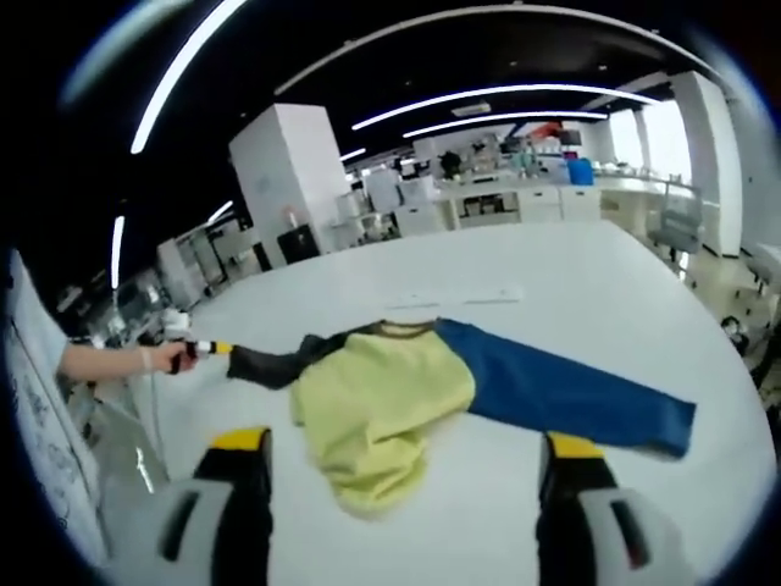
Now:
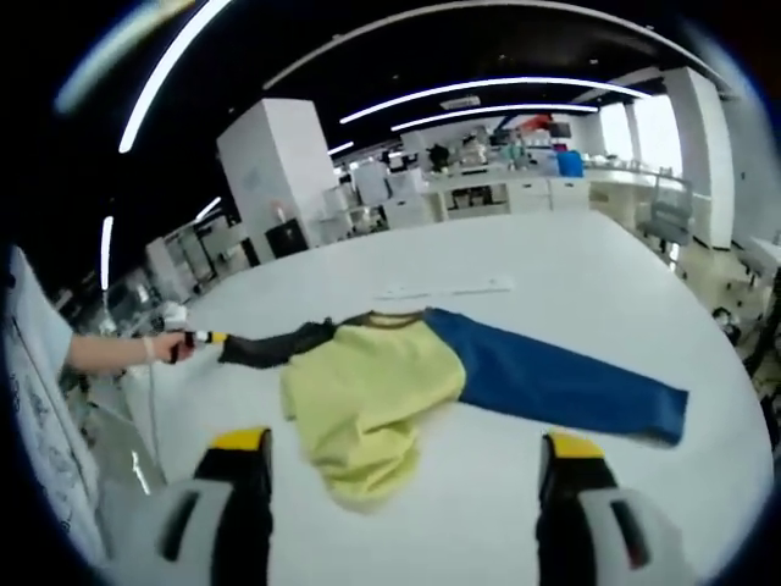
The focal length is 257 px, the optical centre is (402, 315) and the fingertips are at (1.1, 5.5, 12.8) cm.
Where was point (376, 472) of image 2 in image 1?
[385, 480]
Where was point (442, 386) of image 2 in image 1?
[451, 396]
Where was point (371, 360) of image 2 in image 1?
[382, 369]
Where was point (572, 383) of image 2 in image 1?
[580, 395]
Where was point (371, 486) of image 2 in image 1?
[379, 494]
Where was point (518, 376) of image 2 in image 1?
[526, 387]
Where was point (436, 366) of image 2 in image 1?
[446, 376]
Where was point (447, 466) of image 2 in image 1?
[454, 477]
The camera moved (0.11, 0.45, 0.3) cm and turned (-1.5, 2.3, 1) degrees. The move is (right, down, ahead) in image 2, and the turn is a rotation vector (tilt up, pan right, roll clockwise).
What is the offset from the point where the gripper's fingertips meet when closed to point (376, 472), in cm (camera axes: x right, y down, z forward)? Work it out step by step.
In image 1: (385, 480)
Lens distortion: too large to triangulate
Depth ≈ 22.5 cm
Right of the camera ≈ -2.6 cm
Down from the camera ≈ 15.9 cm
Offset = (right, down, depth) − fingertips = (-2.6, 15.9, 22.5) − (1.1, 5.5, 12.8) = (-3.7, 10.4, 9.7) cm
Between the fingers? no
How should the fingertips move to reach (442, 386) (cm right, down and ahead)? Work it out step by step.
In image 1: (451, 396)
Lens distortion: small
With the camera's turn undone = (451, 396) rotated by (1.5, -2.3, -1) degrees = (441, 387)
Parallax in x = 441 − 442 = -1 px, too small to triangulate
Depth ≈ 30.4 cm
Right of the camera ≈ 4.9 cm
Down from the camera ≈ 8.7 cm
Offset = (right, down, depth) − fingertips = (4.9, 8.7, 30.4) − (1.1, 5.5, 12.8) = (3.8, 3.2, 17.6) cm
Between the fingers? no
